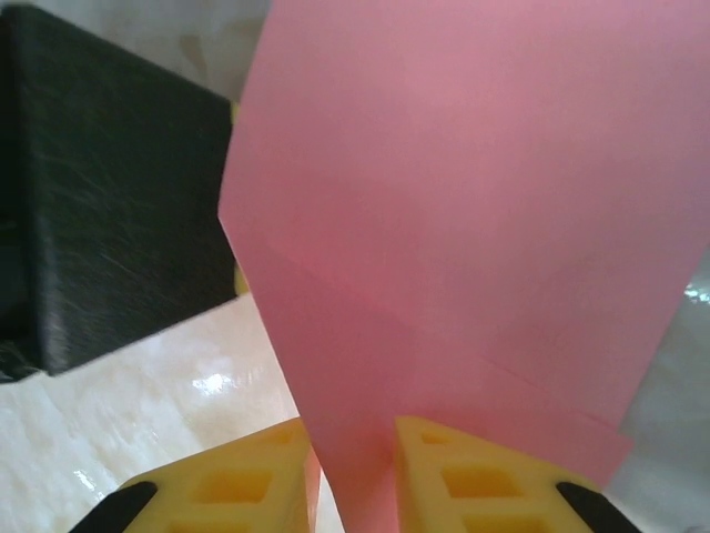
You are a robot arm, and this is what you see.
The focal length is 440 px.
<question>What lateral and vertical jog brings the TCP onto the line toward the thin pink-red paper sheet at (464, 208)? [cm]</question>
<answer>right: 2.4 cm and up: 4.2 cm</answer>
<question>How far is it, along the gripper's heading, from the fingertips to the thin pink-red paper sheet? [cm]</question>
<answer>around 2.6 cm</answer>
